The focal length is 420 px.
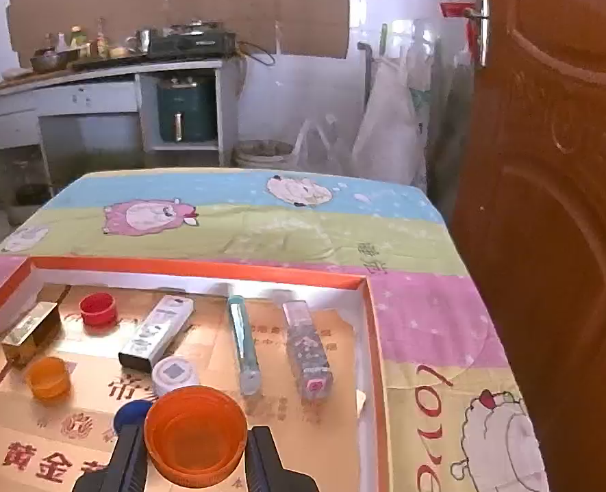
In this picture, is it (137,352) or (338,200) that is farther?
(338,200)

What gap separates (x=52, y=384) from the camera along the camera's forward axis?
0.23 meters

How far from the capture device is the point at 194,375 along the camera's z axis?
0.25m

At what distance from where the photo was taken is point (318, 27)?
1.87 m

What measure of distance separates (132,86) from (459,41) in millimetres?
1430

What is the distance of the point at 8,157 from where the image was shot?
1709 millimetres

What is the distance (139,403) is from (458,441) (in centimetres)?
20.6

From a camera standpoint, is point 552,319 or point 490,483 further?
point 552,319

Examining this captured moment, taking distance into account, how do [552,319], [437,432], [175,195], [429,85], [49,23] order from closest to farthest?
[437,432], [175,195], [552,319], [429,85], [49,23]

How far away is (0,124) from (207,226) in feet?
5.81

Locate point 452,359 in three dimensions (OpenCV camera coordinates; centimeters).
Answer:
(12.2, 8.3, 31.3)

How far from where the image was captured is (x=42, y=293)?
1.094 ft

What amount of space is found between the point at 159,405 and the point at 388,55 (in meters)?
2.12

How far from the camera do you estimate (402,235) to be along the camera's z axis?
1.610 feet

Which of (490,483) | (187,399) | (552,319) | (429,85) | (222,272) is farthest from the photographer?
(429,85)

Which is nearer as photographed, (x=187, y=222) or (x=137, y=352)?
(x=137, y=352)

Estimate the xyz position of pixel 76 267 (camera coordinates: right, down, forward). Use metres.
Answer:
(-0.198, 0.014, 0.336)

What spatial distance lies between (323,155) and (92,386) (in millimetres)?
1174

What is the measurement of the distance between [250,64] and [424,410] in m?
1.95

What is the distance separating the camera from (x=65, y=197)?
1.774 ft

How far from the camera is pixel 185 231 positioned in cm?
45.2

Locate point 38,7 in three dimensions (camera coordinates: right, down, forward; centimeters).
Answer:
(-129.9, -141.4, 173.6)

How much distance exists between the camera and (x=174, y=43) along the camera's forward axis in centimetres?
144.7
